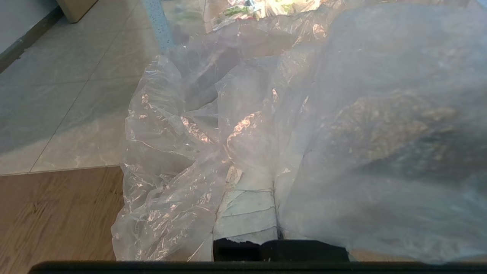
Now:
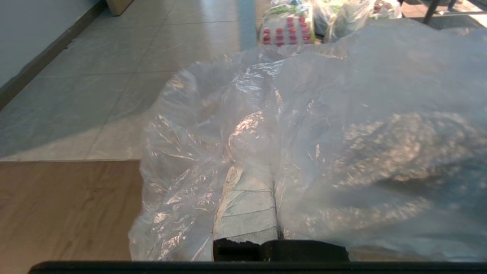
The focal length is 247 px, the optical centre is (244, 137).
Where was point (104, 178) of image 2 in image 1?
[49, 189]
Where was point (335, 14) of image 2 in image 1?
[285, 13]
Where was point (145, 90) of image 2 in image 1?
[97, 98]
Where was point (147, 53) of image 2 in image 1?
[103, 60]
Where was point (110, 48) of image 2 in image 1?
[65, 57]
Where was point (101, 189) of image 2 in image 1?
[45, 201]
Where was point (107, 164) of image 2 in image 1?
[54, 175]
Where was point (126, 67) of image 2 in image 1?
[80, 75]
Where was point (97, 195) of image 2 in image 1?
[40, 207]
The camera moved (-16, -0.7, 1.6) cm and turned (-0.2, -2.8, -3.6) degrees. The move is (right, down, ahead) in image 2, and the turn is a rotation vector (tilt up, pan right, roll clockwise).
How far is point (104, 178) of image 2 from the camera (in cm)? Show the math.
Same point in image 1: (49, 189)
Lens distortion: small
Corrected for the turn = (49, 189) rotated by (0.2, 2.8, 3.6) degrees = (65, 175)
Disparity in x = 65 - 104 = -39 px
Pixels from centre = 65 - 244 = -179 px
Depth = (focal length × move right - pixels from centre × move ahead) / disparity = (247 × (-16) - (-179) × 1.6) / (-39) = (-3952 - (-286.4)) / (-39) = -3665.6 / (-39) = 94.0 cm
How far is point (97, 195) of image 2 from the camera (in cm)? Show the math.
Same point in image 1: (40, 207)
Lens distortion: small
Corrected for the turn = (40, 207) rotated by (0.2, 2.8, 3.6) degrees = (56, 191)
Disparity in x = 56 - 97 = -41 px
Pixels from centre = 56 - 244 = -188 px
Depth = (focal length × move right - pixels from centre × move ahead) / disparity = (247 × (-16) - (-188) × 1.6) / (-41) = (-3952 - (-300.8)) / (-41) = -3651.2 / (-41) = 89.1 cm
